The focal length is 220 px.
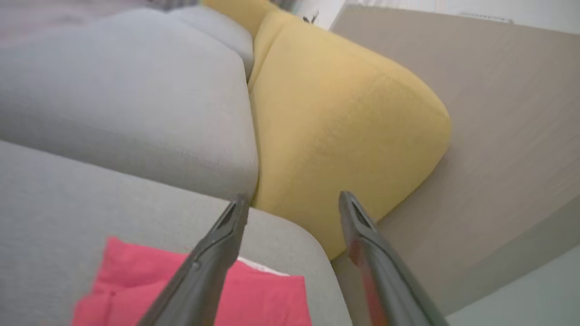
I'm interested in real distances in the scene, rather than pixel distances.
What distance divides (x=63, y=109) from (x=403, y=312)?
0.558 meters

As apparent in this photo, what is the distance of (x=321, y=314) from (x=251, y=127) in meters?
0.571

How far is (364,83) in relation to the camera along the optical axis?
1.305 feet

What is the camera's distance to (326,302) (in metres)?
0.331

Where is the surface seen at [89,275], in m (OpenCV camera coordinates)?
(-0.186, 0.087, 0.198)

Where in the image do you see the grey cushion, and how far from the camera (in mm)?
(54, 217), 223 mm

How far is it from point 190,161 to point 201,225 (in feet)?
0.631

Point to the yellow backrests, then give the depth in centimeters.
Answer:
[340,136], 41.1 centimeters

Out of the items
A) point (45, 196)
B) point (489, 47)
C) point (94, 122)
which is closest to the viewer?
point (45, 196)

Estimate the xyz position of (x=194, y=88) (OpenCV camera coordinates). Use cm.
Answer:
(-29.0, -28.2, 66.9)

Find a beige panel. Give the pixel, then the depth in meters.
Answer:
[498,136], 0.412 meters

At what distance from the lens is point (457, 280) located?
0.410 m

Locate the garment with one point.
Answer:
[135, 290]

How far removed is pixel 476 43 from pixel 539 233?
1.462 feet

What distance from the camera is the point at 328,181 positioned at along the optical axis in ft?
1.502

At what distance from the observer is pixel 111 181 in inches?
12.01

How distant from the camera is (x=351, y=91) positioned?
15.94 inches

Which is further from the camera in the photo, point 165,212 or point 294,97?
point 294,97

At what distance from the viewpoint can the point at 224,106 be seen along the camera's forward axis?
693mm

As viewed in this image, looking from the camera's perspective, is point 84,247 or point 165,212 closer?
point 84,247

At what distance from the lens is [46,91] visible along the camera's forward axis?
1.236 ft
